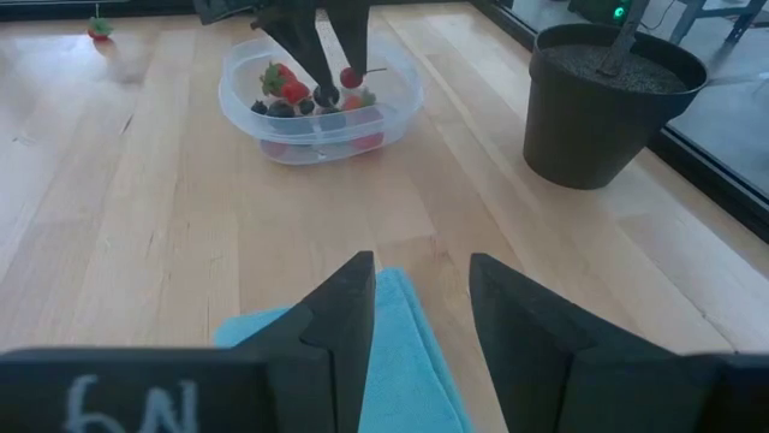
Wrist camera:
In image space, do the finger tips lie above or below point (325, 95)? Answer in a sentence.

In the photo, the finger tips are below point (325, 95).

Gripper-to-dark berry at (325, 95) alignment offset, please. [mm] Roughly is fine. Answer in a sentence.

For the TCP to aim directly at the dark berry at (325, 95), the required in-plane correction is 67 millimetres left and 34 millimetres up.

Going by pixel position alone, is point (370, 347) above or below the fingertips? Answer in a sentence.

In the picture, point (370, 347) is below the fingertips.

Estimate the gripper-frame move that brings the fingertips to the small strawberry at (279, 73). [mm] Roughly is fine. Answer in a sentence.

The displacement from the fingertips to the small strawberry at (279, 73) in the end-effector frame is 114 millimetres left, 53 millimetres up and 305 millimetres forward.

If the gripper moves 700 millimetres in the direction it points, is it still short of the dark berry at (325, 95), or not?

no

